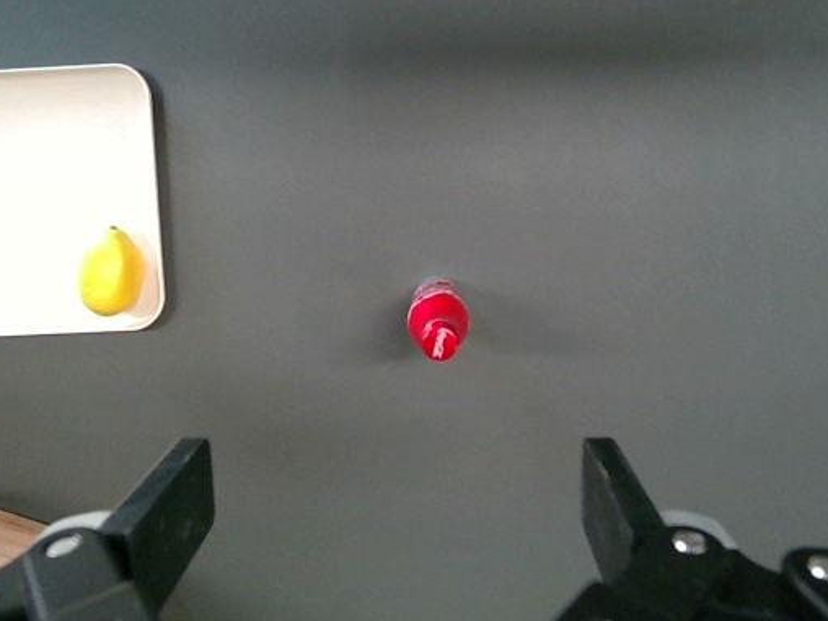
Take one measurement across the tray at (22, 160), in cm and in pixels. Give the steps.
True size ≈ 26.7 cm
Edges: (22, 70), (33, 334)
Size in the image = √((33 - 22)² + (334 - 70)²) = 264 px
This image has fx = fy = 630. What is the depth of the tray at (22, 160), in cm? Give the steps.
Depth = focal length · true size / size in the image = 630 · 26.7 / 264 = 63.7 cm
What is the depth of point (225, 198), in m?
0.631
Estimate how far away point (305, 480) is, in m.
0.643
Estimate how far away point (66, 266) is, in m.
0.633
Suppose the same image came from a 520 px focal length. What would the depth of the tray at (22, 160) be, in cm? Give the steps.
Depth = focal length · true size / size in the image = 520 · 26.7 / 264 = 52.6 cm
